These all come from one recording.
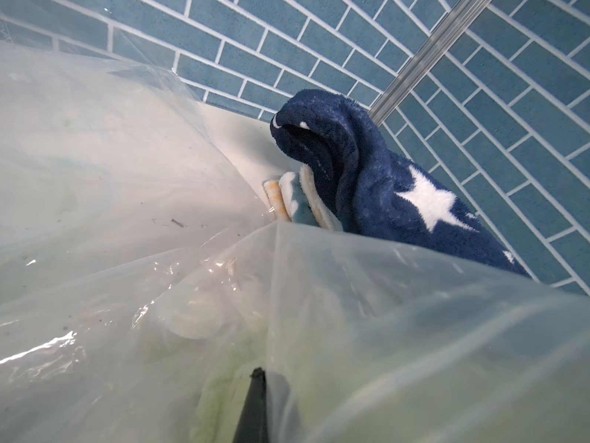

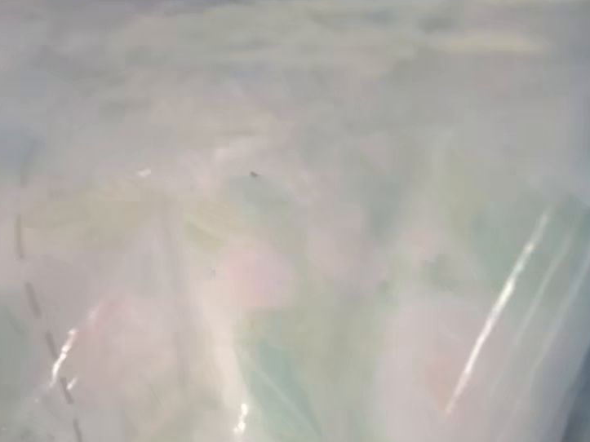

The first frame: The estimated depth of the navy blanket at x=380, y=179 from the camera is 26 cm.
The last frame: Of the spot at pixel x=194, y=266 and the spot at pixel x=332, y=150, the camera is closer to the spot at pixel x=194, y=266.
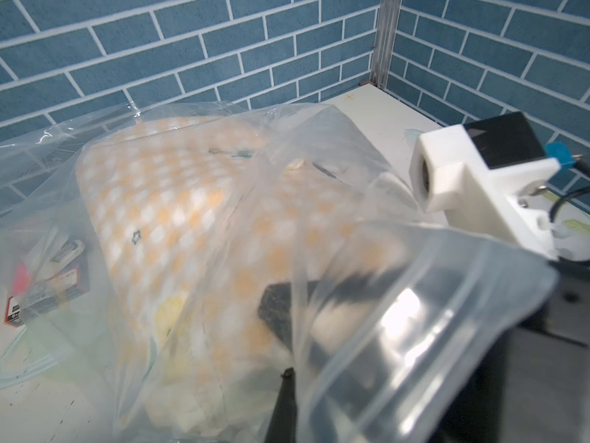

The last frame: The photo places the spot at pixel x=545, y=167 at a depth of 10 cm.
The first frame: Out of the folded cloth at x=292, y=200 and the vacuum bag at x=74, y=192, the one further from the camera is the folded cloth.
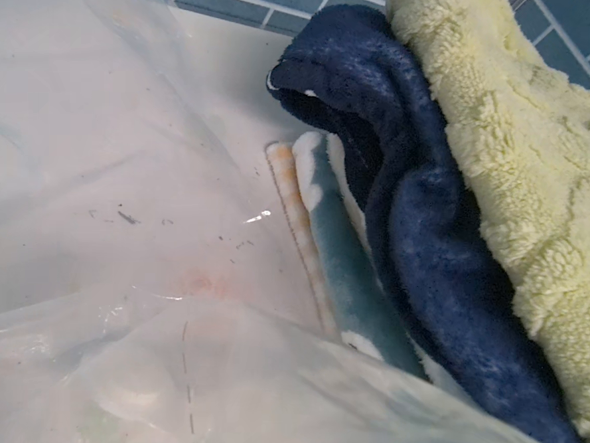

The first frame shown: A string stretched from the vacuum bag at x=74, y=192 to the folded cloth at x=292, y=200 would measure 24 cm.
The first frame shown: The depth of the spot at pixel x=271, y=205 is 37 cm.
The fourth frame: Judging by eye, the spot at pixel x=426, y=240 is 26 cm from the camera.
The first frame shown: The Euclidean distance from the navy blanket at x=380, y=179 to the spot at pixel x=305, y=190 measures 11 cm.
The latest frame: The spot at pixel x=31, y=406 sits 21 cm from the camera.
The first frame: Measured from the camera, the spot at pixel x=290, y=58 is 46 cm away.
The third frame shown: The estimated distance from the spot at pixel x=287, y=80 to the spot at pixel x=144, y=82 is 28 cm.
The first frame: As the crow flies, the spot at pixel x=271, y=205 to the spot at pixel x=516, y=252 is 45 cm.
